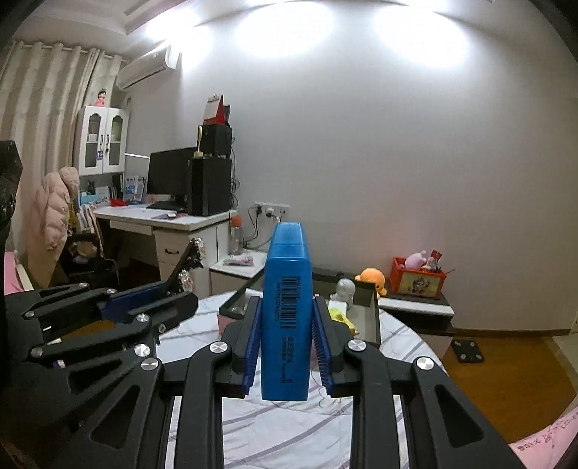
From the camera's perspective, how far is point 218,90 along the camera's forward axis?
4.830 ft

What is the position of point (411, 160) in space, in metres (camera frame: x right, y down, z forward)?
(0.753, -0.467, 1.230)

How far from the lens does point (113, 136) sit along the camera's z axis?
1.69m

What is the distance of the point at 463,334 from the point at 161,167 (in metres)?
2.69

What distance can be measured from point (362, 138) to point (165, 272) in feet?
4.77

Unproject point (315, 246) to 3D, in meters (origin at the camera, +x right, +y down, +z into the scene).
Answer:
(0.177, 0.078, 1.514)

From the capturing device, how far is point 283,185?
1491 millimetres

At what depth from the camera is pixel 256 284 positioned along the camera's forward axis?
0.53 metres

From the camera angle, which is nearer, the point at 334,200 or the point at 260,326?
the point at 260,326

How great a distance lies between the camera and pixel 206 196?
130.0 centimetres

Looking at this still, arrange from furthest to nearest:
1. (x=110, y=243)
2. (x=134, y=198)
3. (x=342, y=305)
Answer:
(x=134, y=198), (x=110, y=243), (x=342, y=305)

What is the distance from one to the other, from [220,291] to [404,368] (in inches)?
54.61

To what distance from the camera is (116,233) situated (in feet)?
5.64

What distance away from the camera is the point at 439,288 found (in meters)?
1.13

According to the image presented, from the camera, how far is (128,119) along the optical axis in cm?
179.3

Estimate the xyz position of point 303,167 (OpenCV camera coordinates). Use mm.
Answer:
(96, -427, 1430)

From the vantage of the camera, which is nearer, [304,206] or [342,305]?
[342,305]

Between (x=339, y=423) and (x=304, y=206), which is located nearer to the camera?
(x=339, y=423)

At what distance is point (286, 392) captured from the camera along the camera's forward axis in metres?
0.09

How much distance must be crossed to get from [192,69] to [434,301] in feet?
8.23

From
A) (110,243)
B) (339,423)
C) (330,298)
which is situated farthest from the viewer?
(110,243)

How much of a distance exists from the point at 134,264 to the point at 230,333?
8.796 feet

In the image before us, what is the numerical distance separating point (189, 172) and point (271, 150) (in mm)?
547
